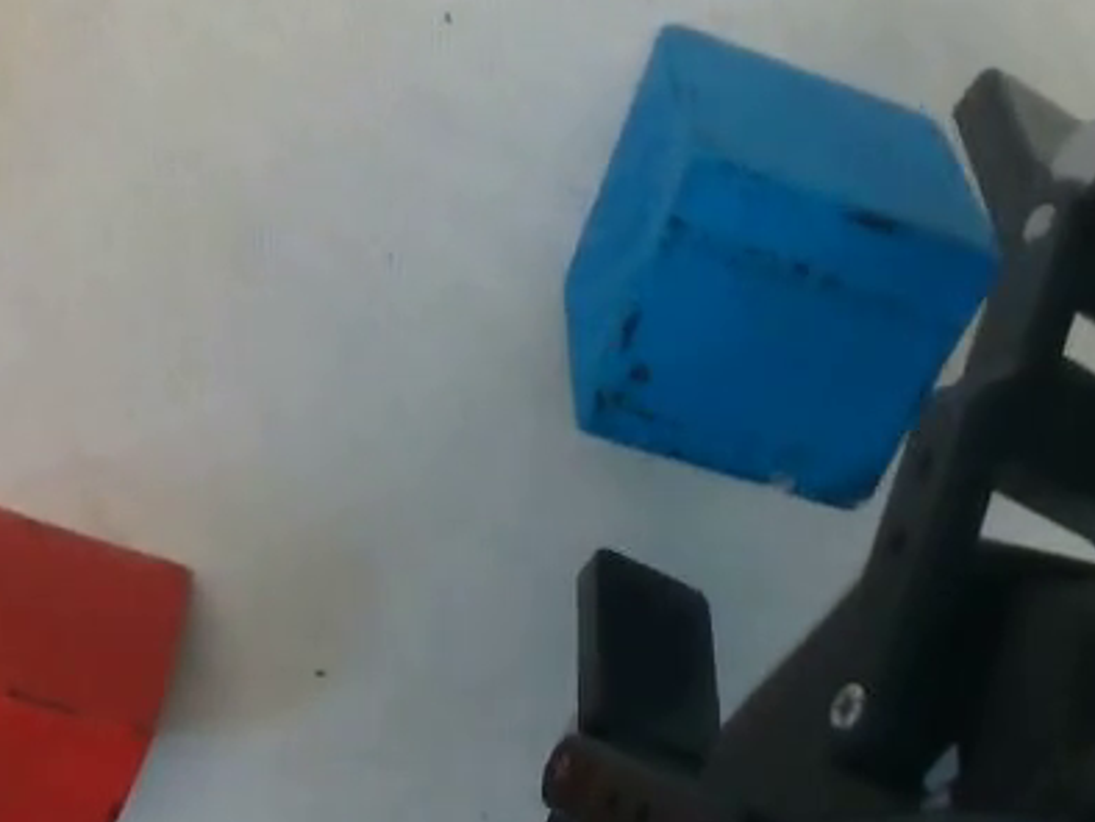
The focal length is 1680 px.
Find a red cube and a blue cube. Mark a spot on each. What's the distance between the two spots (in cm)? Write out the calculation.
Red cube: at (1, 703), depth: about 28.3 cm
Blue cube: at (774, 267), depth: about 24.3 cm
Gap across the image: about 14.1 cm
Depth gap = 28.3 - 24.3 = 4.0 cm
Distance = sqrt(gap across the image^2 + depth gap^2) = sqrt(14.1^2 + 4.0^2) = 14.7 cm
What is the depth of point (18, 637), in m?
0.295
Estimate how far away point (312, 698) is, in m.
0.351
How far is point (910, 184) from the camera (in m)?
0.252
